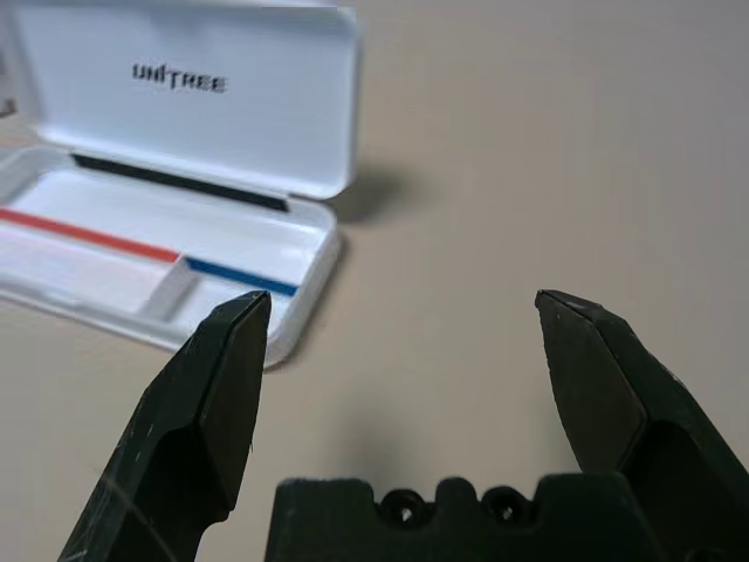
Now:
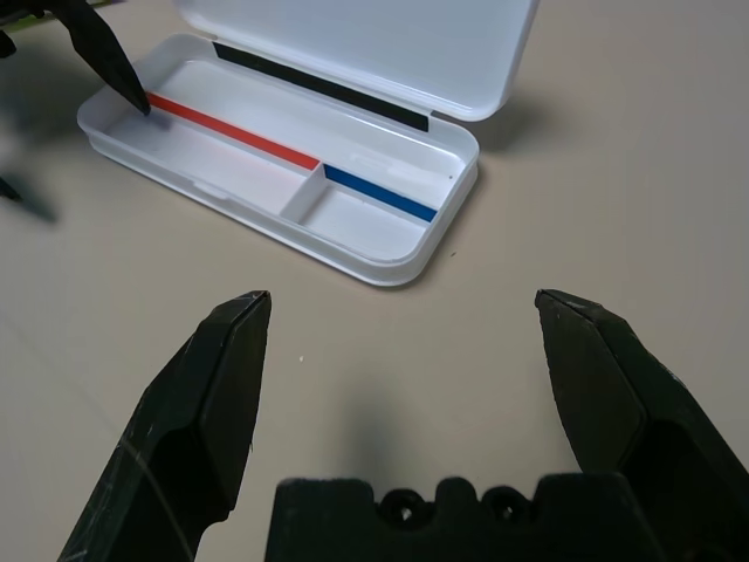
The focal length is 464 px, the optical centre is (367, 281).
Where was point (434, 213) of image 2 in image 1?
[296, 289]
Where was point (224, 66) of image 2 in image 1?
[81, 174]
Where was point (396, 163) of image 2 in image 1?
[261, 246]
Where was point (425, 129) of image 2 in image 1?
[283, 210]
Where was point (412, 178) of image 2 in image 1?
[278, 258]
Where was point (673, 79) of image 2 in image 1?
[501, 143]
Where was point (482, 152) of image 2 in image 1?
[341, 225]
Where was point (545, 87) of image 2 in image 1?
[395, 161]
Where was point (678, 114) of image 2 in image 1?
[510, 171]
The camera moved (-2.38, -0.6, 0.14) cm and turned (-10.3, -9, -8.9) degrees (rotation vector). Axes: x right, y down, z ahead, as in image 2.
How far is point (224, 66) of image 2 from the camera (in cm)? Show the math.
Match in image 1: (81, 174)
Lens distortion: small
Without the rotation = (81, 174) rotated by (10.3, 9, 8.9) degrees = (184, 56)
Shift in x = 184 - 224 = -40 px
Pixels from centre = 184 - 367 = -183 px
Depth = (focal length · move right - pixels from centre · move ahead) / shift = (464 · (-2.38) - (-183) · 0.14) / (-40) = (-1104.32 - (-25.62)) / (-40) = -1078.7 / (-40) = 27.0 cm
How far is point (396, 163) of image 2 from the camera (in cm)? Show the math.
Match in image 1: (261, 246)
Lens distortion: small
Without the rotation = (261, 246) rotated by (10.3, 9, 8.9) degrees = (347, 151)
Shift in x = 347 - 396 = -49 px
Pixels from centre = 347 - 367 = -20 px
Depth = (focal length · move right - pixels from centre · move ahead) / shift = (464 · (-2.38) - (-20) · 0.14) / (-49) = (-1104.32 - (-2.8)) / (-49) = -1101.52 / (-49) = 22.5 cm
